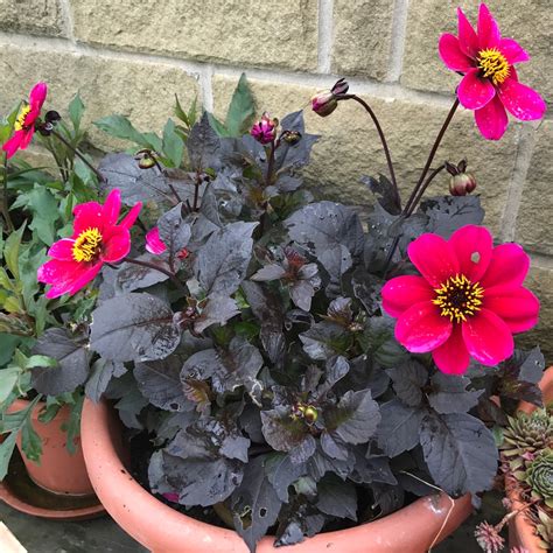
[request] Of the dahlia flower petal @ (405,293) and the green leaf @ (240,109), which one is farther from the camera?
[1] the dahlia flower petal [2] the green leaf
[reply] [2]
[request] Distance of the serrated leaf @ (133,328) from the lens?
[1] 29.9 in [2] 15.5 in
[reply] [1]
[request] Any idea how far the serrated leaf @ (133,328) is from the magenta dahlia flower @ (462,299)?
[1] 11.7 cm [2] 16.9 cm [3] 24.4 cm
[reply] [3]
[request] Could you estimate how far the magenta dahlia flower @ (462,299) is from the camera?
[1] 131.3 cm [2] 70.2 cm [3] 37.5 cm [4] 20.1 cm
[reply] [2]
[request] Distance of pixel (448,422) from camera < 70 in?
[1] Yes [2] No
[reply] [1]
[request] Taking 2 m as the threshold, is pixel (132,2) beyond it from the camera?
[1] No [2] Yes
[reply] [1]
